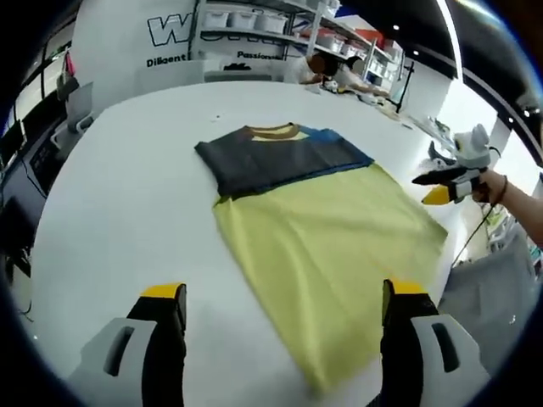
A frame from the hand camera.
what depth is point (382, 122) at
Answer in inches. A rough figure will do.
I'd estimate 30 inches.
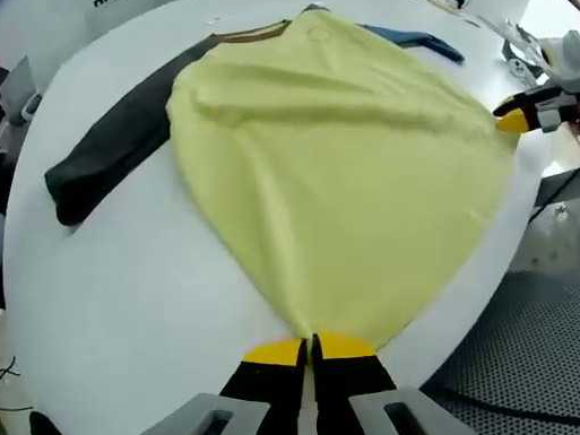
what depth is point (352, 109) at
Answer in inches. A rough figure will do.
I'd estimate 8 inches.
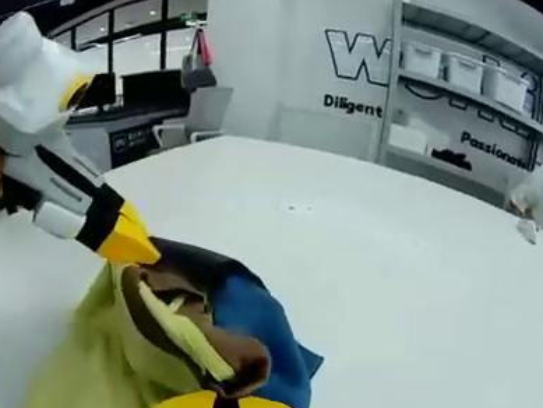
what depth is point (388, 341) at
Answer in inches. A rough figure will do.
I'd estimate 10 inches.
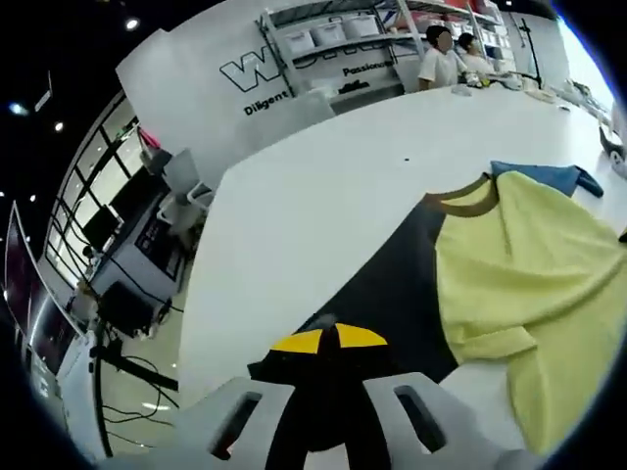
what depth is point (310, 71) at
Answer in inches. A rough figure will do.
I'd estimate 75 inches.
